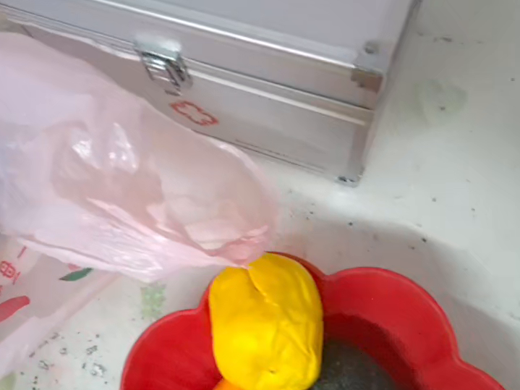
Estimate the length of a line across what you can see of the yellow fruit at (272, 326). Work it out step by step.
Physical span ≈ 6.2 cm
Endpoints: (211, 331), (323, 322)
Span in the image = sqrt((323 - 211)^2 + (331 - 322)^2) = 112 px
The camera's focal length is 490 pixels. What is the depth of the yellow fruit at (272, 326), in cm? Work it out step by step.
Distance = focal length * physical span / span in the image = 490 * 6.2 / 112 = 27.1 cm
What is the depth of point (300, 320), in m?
0.264
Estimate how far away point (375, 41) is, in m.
0.215
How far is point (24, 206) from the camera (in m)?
0.270
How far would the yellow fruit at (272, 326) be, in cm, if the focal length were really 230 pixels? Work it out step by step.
Distance = focal length * physical span / span in the image = 230 * 6.2 / 112 = 12.7 cm
